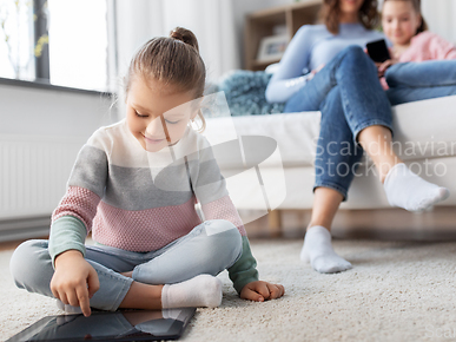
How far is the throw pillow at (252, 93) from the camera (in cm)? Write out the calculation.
Endpoints: (227, 103), (284, 103)
True size ≈ 20.9 cm
Apparent size = 284 − 227 = 57 px
Focal length ≈ 450 px
Depth = focal length × true size ÷ apparent size = 450 × 20.9 ÷ 57 = 165.0 cm
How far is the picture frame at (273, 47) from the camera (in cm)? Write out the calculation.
Endpoints: (259, 44), (288, 44)
True size ≈ 19.6 cm
Apparent size = 288 − 259 = 29 px
Depth = focal length × true size ÷ apparent size = 450 × 19.6 ÷ 29 = 304.1 cm
